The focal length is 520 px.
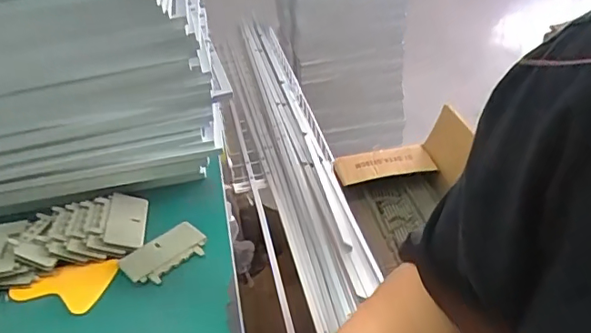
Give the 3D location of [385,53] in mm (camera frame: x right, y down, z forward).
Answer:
(285, -357, 1639)

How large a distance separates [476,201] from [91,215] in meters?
0.416

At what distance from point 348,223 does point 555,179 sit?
0.785 metres

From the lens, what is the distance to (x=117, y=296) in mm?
497

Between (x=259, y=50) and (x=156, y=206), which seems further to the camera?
(x=259, y=50)

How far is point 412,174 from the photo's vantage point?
1234mm

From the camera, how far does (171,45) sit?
52.3cm

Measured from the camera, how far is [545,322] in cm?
29.8

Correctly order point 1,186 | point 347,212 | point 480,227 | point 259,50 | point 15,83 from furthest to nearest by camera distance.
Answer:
point 259,50, point 347,212, point 1,186, point 15,83, point 480,227

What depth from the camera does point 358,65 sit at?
5.491ft

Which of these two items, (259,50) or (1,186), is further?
(259,50)

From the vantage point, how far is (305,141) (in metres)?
1.017

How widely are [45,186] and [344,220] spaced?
0.599m

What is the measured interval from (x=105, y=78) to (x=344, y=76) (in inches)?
48.27

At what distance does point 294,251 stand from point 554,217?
0.811 m

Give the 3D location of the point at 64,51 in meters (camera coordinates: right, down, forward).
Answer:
(-0.217, -0.108, 0.488)

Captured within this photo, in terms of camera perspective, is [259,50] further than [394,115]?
No

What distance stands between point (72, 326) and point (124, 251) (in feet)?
0.304

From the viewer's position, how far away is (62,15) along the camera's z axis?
461mm

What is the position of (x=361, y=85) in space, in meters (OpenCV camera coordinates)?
(0.216, -0.263, 1.701)

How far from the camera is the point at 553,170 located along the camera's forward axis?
0.860 feet

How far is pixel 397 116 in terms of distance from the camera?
174.9cm

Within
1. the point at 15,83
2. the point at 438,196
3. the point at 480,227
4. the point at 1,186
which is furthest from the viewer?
the point at 438,196
